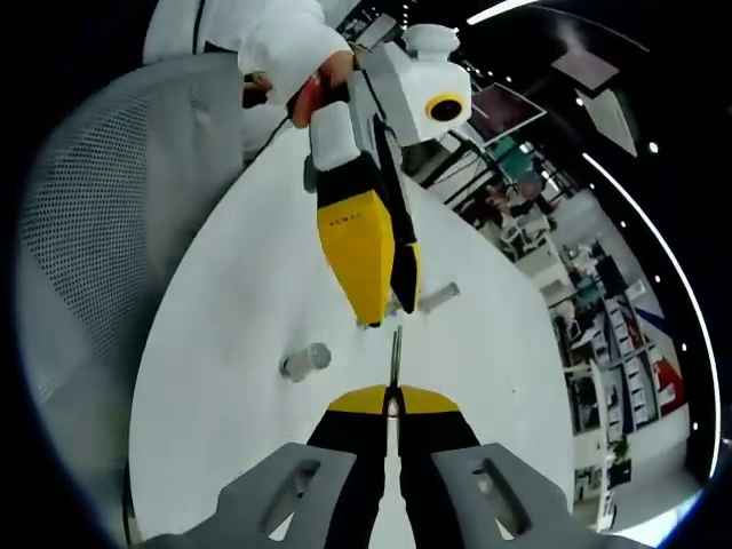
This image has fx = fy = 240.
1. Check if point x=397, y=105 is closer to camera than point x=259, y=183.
yes
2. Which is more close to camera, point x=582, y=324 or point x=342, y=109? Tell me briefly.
Pretty sure it's point x=342, y=109.
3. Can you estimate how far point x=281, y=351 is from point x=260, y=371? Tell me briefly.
Looks like 2.9 centimetres.
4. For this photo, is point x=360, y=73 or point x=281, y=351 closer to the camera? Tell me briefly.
It looks like point x=360, y=73 is nearer.
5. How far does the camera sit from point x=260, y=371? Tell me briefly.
18.4 centimetres or so.
